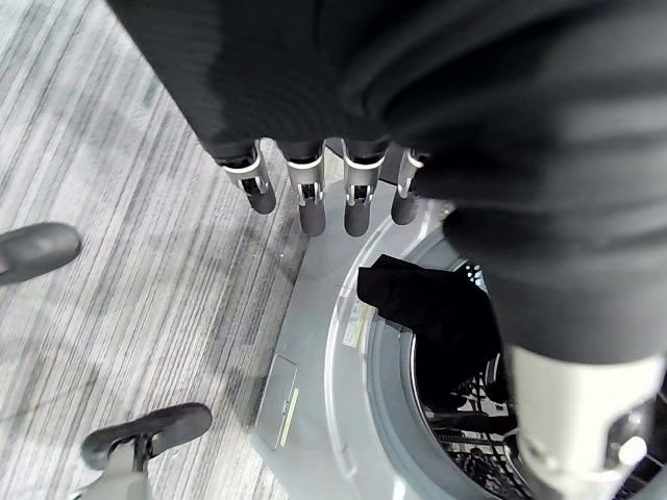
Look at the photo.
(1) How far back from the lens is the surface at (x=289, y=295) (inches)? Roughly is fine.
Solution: Approximately 27 in.
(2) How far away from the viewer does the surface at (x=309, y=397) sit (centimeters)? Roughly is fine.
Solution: Maybe 50 cm.
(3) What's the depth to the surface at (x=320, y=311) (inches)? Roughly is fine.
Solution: Somewhere near 21 in.
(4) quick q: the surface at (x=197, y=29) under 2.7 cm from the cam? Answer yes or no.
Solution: no
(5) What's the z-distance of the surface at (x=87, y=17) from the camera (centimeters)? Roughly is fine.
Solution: Estimated at 47 cm.
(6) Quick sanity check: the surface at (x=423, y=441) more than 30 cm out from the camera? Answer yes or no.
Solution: yes
